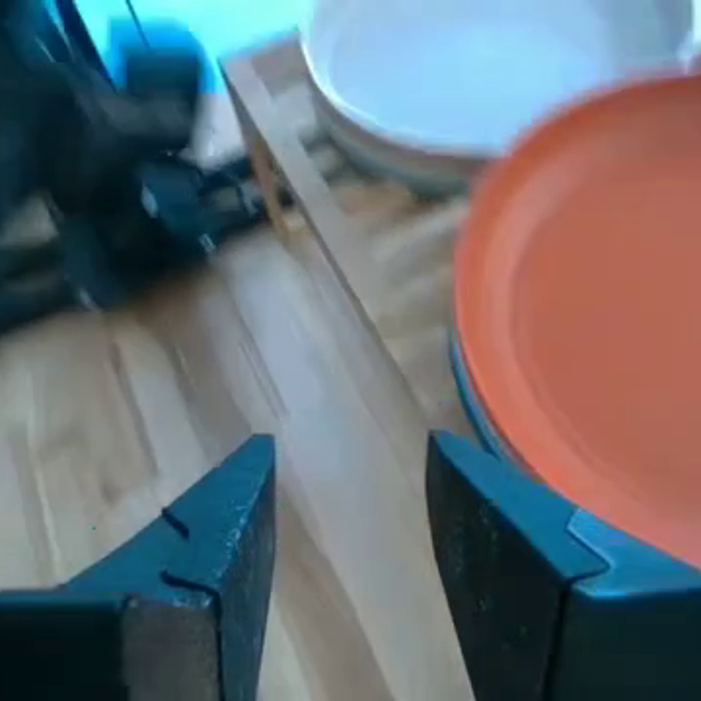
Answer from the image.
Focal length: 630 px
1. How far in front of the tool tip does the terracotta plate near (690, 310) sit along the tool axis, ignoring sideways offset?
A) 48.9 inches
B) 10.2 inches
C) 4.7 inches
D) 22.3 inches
C) 4.7 inches
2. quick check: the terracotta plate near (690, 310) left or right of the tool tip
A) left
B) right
B) right
